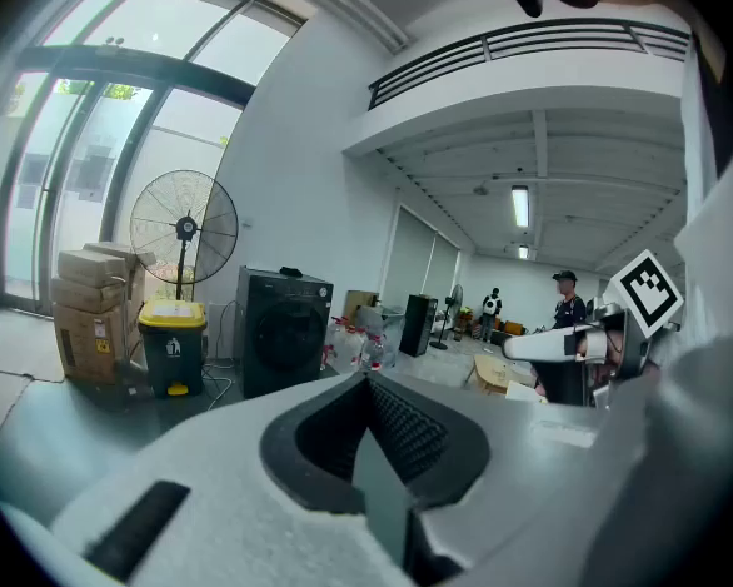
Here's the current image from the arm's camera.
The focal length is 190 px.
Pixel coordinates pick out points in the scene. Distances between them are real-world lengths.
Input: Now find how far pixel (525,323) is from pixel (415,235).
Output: 4.43 meters
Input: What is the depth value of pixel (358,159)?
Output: 2.13 meters
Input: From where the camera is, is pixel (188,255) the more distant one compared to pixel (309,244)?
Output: No
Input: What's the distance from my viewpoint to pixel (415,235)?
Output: 3.64 meters
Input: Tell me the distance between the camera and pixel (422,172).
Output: 2.46 meters
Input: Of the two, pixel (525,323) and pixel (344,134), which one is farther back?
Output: Pixel (525,323)
